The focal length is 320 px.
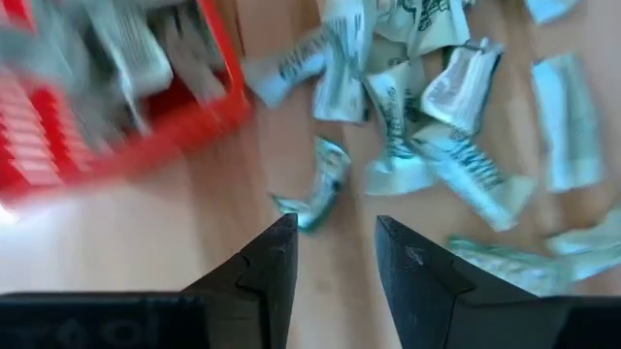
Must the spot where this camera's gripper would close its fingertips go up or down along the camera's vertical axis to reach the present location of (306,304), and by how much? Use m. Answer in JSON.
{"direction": "down", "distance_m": 0.045}

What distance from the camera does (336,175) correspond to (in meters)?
0.145

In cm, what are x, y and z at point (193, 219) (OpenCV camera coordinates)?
(-6.5, 2.3, 17.0)

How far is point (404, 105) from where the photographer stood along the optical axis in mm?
142

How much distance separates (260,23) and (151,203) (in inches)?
4.61

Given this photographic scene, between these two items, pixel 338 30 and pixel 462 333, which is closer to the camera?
pixel 462 333

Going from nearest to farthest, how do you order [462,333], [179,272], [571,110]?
[462,333], [571,110], [179,272]

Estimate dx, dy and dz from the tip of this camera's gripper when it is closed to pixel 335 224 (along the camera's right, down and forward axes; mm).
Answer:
(1, 4, 49)

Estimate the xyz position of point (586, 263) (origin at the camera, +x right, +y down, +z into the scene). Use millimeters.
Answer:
(118, 37, 134)

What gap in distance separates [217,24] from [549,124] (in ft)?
0.492

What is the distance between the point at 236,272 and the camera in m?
0.067

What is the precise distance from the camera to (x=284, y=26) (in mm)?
173

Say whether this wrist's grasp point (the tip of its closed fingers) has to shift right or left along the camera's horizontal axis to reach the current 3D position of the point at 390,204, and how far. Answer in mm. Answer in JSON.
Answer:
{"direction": "right", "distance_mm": 28}

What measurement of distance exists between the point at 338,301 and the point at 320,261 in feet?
0.070

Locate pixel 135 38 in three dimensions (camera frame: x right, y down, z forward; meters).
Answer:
(-0.080, -0.063, 0.140)

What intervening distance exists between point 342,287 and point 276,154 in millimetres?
75

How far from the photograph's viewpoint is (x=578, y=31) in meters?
0.149

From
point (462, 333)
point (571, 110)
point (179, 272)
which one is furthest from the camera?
point (179, 272)

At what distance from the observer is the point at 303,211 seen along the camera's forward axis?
0.145m

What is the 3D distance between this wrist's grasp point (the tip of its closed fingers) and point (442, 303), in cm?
4.9

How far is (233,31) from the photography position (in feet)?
0.580

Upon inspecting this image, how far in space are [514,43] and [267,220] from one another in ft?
0.500

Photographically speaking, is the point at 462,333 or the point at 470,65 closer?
the point at 462,333

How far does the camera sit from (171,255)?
170 millimetres

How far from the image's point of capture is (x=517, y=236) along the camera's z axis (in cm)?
14.5

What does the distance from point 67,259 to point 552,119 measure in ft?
0.864
